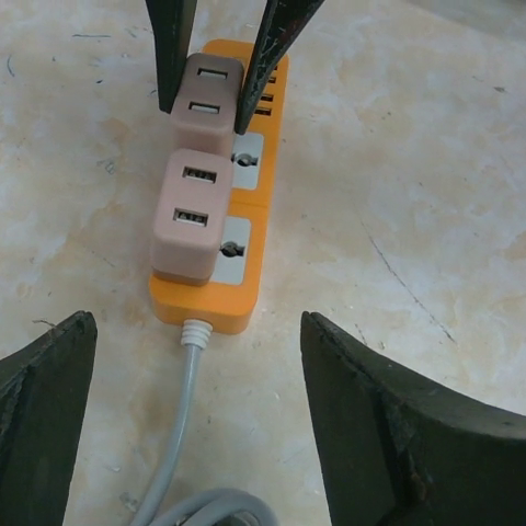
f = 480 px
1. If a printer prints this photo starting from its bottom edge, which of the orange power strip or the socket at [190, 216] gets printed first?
the orange power strip
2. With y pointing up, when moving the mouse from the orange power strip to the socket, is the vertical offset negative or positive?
positive
